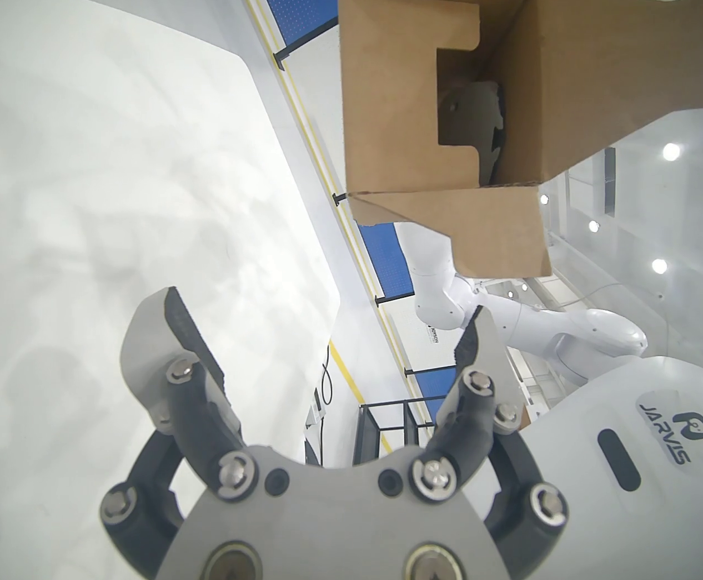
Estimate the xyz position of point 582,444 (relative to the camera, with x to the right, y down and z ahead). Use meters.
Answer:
(0.280, 0.186, 0.309)

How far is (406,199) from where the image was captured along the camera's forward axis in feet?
0.36

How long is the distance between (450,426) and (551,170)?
0.338 ft

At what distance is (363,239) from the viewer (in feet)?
10.74

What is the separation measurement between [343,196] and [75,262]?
303.5 cm

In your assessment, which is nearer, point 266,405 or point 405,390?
point 266,405

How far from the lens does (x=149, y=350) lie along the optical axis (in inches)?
2.91

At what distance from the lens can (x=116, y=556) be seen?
0.15m

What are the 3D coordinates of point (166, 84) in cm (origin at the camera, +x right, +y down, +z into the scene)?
(-22.9, -25.6, 30.5)

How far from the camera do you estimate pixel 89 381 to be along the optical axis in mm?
172

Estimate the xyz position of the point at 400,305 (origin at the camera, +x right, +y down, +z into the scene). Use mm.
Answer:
(659, 207, 3624)

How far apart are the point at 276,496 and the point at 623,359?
1.953 feet

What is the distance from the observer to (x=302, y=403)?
450 mm

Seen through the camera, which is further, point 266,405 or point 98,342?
point 266,405

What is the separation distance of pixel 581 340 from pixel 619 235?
4953 millimetres

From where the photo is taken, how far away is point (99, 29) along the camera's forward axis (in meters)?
0.23

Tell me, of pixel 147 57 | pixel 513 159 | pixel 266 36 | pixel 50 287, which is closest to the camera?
pixel 513 159

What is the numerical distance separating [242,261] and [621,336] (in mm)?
616

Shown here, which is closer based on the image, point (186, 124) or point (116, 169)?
point (116, 169)

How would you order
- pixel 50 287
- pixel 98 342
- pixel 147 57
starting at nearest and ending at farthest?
pixel 50 287, pixel 98 342, pixel 147 57

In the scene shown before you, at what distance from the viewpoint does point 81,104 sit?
20.2 cm

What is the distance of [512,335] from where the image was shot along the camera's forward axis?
1.684 feet

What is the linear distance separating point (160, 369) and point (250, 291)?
0.32 metres
